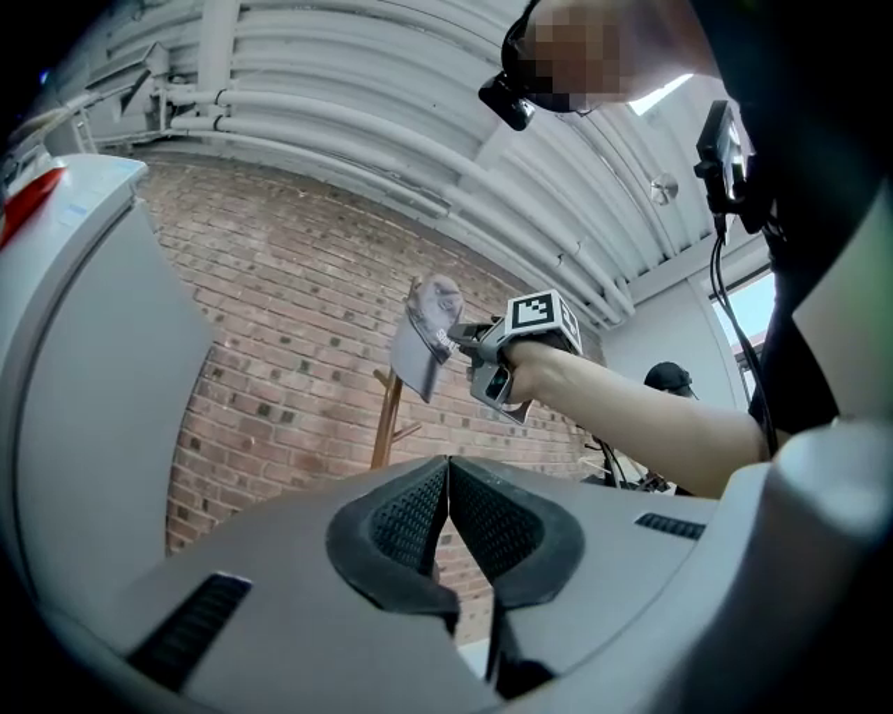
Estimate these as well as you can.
The brim seen at (413, 363) length? Round it.

12 centimetres

